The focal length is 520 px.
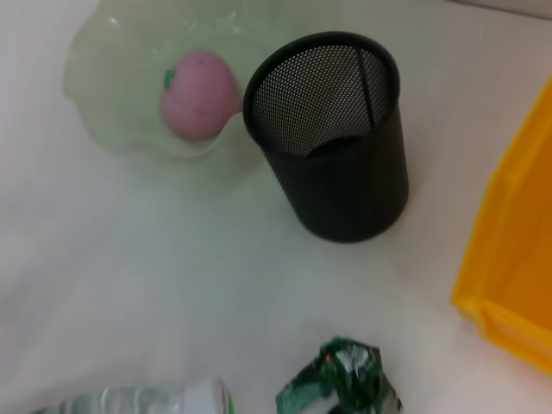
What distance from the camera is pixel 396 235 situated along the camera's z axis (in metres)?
0.333

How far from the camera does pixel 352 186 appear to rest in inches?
11.09

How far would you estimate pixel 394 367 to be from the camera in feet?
0.966

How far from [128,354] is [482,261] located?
0.759ft

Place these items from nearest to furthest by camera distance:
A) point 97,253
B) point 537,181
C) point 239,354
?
point 537,181
point 239,354
point 97,253

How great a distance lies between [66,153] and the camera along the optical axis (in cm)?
45.2

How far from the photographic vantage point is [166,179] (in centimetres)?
40.7

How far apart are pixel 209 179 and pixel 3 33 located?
0.340 m

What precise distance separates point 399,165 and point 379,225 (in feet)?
0.148

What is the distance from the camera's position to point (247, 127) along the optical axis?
0.271 metres

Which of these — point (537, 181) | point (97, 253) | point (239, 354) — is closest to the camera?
point (537, 181)

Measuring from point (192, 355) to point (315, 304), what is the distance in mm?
84

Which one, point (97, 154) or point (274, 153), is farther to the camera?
point (97, 154)

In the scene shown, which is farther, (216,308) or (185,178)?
(185,178)

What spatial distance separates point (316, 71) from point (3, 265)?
28.7 cm

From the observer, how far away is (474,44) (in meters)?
0.388

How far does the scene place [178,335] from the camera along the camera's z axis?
34.0 cm

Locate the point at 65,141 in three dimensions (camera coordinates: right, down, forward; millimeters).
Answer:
(-189, -59, 460)

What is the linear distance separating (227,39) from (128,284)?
0.752 feet

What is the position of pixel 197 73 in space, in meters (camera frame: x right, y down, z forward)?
(-0.062, -0.098, 0.381)

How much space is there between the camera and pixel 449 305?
11.92 inches

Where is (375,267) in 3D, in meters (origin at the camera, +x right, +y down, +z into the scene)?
(0.058, 0.037, 0.326)

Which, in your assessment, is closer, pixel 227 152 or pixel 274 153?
pixel 274 153
